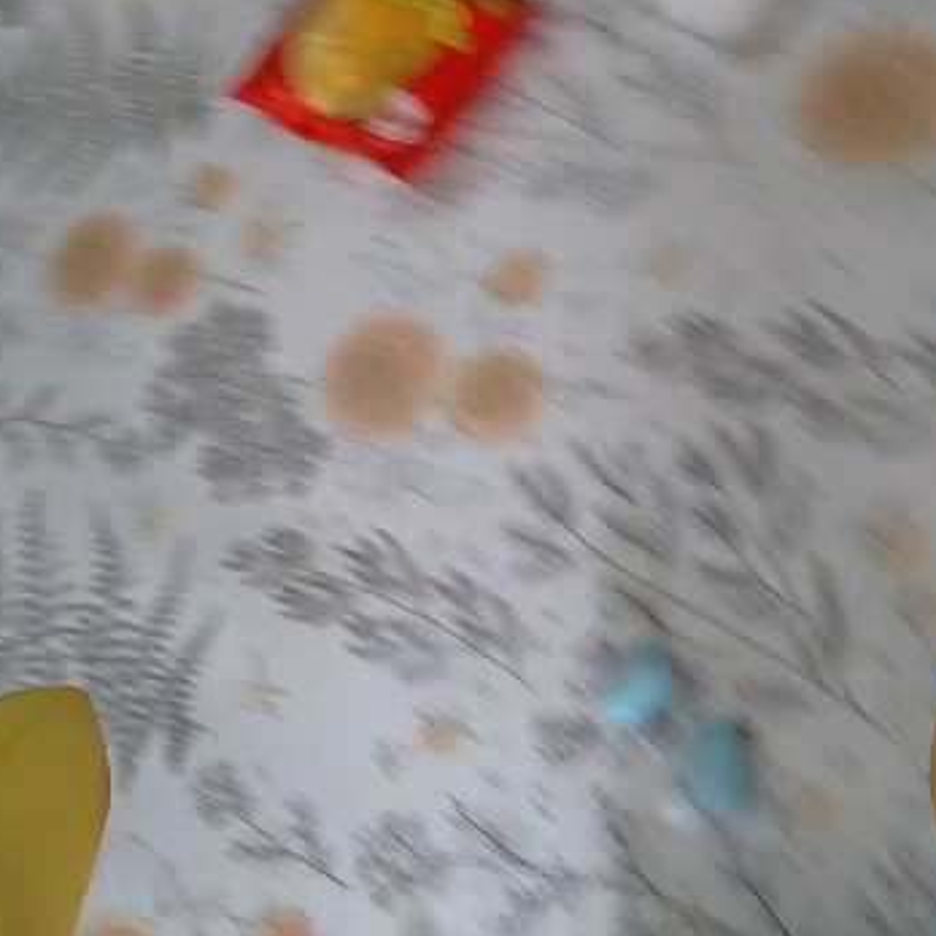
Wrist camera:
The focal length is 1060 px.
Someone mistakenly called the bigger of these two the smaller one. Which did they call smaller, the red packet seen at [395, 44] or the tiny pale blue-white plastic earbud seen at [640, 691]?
The red packet.
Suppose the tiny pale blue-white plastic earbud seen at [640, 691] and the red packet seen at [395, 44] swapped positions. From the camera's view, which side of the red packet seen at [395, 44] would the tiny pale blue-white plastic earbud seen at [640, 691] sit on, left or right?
Left.
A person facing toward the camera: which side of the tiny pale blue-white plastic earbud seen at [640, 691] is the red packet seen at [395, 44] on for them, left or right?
Right.
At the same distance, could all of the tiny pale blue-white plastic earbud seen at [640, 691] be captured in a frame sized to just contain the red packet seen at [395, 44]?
Yes.
